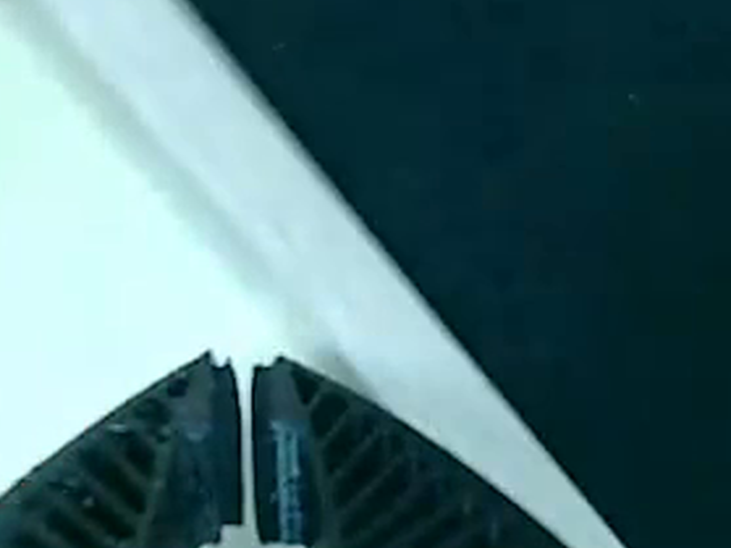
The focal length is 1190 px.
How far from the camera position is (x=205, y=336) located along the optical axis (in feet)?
0.453

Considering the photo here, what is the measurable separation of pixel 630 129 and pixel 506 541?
2.47 inches

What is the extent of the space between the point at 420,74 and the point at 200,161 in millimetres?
27

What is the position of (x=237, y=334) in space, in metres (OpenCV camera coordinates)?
(-0.015, 0.007, 0.139)

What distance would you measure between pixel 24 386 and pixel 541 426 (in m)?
0.063

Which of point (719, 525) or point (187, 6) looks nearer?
point (187, 6)

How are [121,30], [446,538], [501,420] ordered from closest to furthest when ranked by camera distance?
1. [446,538]
2. [121,30]
3. [501,420]

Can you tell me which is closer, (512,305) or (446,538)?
(446,538)

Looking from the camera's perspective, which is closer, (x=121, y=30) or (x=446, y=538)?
(x=446, y=538)

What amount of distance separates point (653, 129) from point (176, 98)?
0.058 meters

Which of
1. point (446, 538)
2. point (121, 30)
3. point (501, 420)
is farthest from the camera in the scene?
point (501, 420)

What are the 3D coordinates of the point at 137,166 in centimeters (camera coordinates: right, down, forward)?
(-2.5, -1.2, 13.1)

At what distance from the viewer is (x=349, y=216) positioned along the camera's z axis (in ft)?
0.453

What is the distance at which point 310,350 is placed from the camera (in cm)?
14.1

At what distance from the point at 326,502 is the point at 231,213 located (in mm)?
41

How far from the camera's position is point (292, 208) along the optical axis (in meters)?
0.136

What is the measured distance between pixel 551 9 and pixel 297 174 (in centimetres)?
3.6

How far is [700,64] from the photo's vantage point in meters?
0.146

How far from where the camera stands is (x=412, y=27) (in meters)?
0.136

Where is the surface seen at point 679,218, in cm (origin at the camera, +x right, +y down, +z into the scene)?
(3.9, -0.7, 15.0)

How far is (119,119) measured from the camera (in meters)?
0.129

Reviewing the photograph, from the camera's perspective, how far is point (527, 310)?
0.481 feet

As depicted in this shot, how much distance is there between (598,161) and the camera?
0.476 ft
